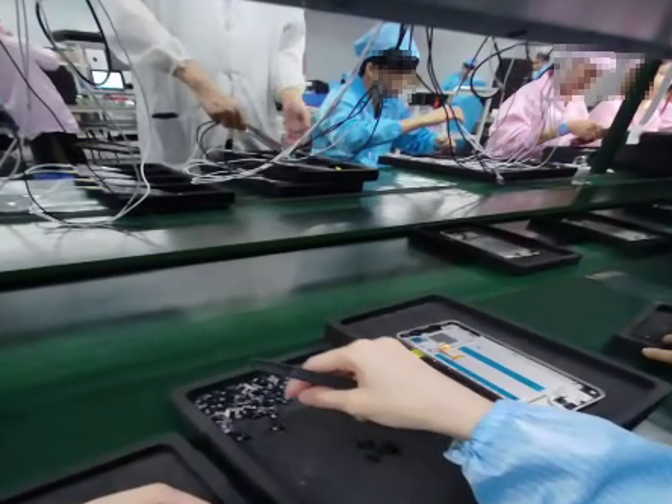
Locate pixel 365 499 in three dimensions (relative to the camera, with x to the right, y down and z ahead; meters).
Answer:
(0.018, 0.186, 0.237)

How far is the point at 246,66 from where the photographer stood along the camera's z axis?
1569mm

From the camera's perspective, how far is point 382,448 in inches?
11.16

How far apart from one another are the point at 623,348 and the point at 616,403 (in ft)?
0.534

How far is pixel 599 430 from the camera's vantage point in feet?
0.719

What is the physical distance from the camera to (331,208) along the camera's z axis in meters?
1.204

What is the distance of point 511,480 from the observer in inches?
8.15

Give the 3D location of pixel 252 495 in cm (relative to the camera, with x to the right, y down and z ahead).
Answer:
(-4.7, 17.6, 22.8)

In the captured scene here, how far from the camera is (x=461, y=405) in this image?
0.843 feet

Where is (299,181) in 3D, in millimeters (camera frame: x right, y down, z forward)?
(-82, -199, 1165)

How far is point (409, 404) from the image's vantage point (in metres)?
0.264

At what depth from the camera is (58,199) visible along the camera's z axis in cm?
107.1

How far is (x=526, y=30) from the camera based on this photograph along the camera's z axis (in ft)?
4.281
